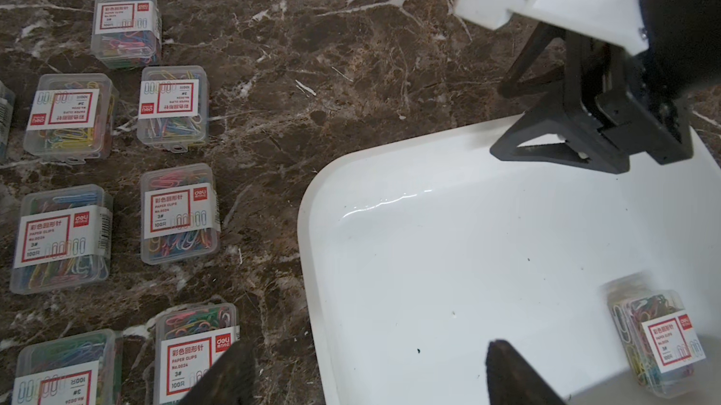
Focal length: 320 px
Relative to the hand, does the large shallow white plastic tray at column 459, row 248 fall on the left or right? right
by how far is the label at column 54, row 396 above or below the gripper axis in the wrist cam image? 0.117 meters down
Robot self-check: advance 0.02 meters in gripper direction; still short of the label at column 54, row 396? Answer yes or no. yes
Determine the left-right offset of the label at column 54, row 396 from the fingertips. 0.196 meters left
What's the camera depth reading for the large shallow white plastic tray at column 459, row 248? 0.288 meters
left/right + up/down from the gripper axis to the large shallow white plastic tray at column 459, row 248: 0.082 meters right, 0.095 meters down
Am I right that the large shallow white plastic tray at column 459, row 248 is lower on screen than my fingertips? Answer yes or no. no
